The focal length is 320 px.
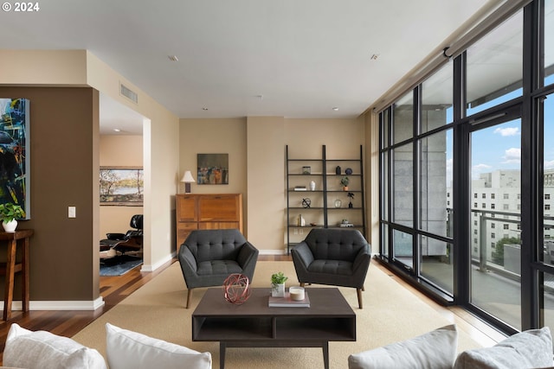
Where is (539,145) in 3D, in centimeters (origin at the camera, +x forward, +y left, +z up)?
(259, -213, 32)

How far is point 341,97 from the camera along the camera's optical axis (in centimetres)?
562

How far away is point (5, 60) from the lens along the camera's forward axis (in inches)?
145

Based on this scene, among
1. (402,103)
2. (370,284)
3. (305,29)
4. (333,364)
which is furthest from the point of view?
(402,103)

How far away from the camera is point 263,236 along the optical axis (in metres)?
7.02

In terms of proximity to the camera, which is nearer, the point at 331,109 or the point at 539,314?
the point at 539,314

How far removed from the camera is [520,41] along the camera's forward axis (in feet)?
9.33

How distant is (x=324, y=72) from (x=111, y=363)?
13.5ft

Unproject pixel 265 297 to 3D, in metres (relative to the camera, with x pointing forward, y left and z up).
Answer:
(2.87, 0.10, -1.02)

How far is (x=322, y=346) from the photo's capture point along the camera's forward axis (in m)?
2.38

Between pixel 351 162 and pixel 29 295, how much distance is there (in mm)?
6022

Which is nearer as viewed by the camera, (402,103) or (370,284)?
(370,284)

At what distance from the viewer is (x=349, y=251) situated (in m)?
4.34

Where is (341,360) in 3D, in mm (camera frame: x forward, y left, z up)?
(2564, -516, -1414)

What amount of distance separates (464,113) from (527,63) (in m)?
1.04

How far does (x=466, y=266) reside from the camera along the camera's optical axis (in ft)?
12.2

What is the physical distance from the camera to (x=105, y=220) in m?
7.92

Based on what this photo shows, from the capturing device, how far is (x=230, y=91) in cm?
523

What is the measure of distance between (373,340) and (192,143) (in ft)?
18.7

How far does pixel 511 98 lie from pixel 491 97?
1.03 feet

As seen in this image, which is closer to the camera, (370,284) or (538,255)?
(538,255)

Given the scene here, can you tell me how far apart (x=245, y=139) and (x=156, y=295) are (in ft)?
13.2

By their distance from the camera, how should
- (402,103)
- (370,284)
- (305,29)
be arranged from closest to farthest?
1. (305,29)
2. (370,284)
3. (402,103)
